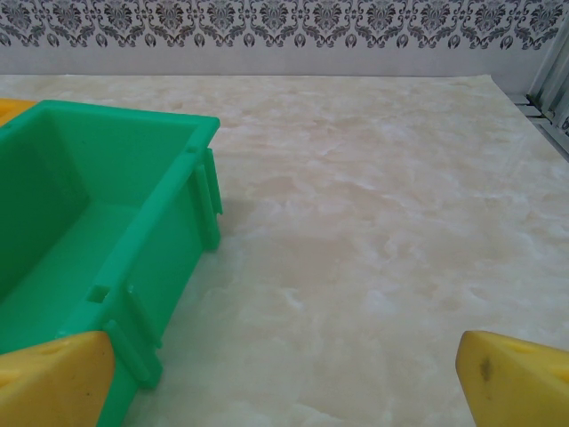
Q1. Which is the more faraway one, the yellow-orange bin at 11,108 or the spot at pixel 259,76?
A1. Looks like the spot at pixel 259,76.

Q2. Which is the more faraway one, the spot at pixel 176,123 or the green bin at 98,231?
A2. Looks like the green bin at 98,231.

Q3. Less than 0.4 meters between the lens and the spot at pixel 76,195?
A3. Yes

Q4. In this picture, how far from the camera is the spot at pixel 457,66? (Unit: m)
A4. It's roughly 0.425 meters from the lens.

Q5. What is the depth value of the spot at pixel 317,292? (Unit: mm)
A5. I'd estimate 211 millimeters.

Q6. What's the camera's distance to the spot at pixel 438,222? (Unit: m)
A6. Around 0.252 meters.

